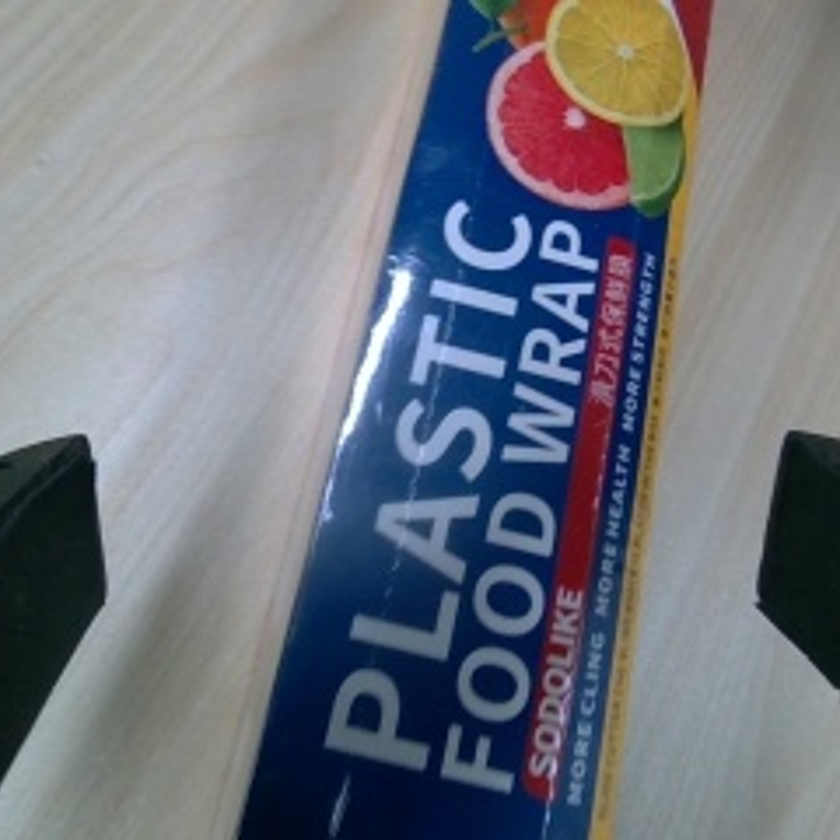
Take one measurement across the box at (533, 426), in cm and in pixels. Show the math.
Real size: about 4.6 cm
Opposite edges: (352, 404), (654, 441)
Size in pixels = sqrt((654 - 352)^2 + (441 - 404)^2) = 304 px
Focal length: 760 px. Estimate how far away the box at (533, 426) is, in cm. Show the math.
Depth = focal length * real size / size in pixels = 760 * 4.6 / 304 = 11.5 cm
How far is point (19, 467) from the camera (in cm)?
8.3
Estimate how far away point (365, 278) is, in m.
0.17
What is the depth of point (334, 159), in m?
0.18
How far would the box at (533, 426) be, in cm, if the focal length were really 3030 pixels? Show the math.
Depth = focal length * real size / size in pixels = 3030 * 4.6 / 304 = 45.8 cm
